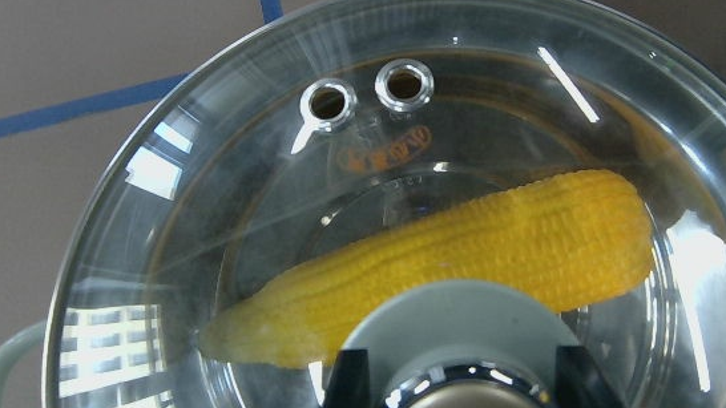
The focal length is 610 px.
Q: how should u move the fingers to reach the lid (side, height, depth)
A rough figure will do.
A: Left by 48 mm, up by 75 mm, forward by 51 mm.
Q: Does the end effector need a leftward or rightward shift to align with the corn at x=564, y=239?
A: Right.
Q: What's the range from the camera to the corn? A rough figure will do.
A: 220 mm.
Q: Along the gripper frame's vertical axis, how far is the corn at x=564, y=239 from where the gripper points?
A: Up by 22 mm.
